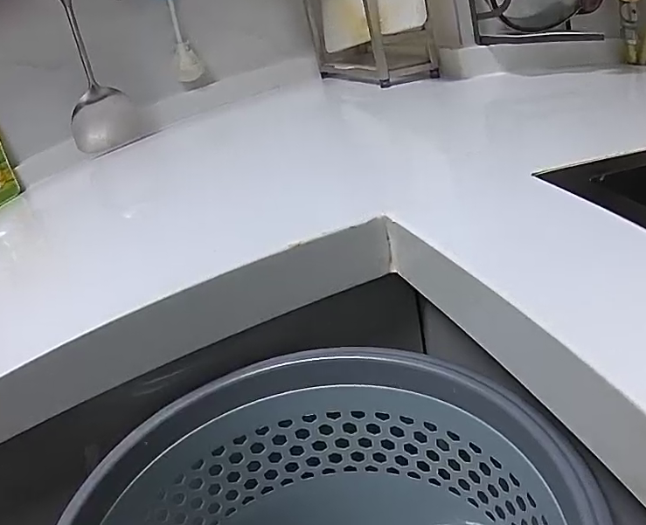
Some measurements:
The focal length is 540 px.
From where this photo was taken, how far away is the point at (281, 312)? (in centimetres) Approximately 29.1 cm
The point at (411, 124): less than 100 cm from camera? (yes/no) Yes
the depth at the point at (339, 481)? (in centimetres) Approximately 32.3 cm
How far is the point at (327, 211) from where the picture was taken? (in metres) Approximately 0.310 m
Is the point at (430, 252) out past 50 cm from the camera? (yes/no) No
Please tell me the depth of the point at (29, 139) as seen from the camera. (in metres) Approximately 0.717 m
